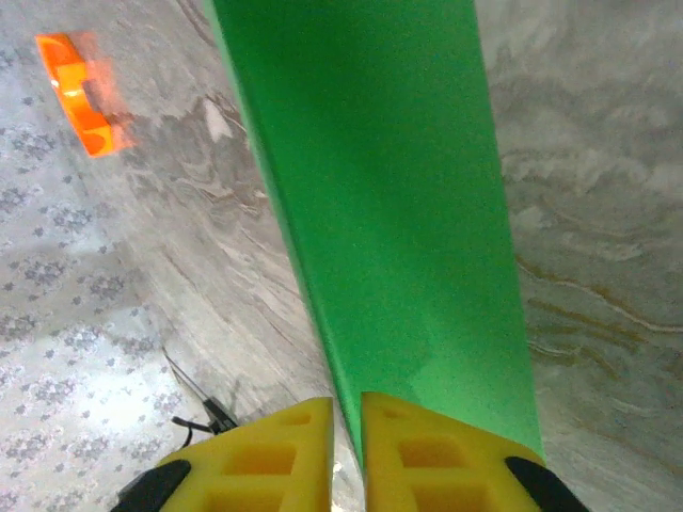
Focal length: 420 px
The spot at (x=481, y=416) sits 11 cm from the camera.
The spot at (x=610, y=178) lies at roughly 7 cm from the camera.
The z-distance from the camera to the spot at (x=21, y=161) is 59 cm.
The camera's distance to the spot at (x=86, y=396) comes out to 66 cm.
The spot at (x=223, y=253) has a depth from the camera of 24 cm.
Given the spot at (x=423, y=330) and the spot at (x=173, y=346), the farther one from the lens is the spot at (x=173, y=346).
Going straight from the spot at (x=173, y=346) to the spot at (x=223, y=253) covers 41 cm.
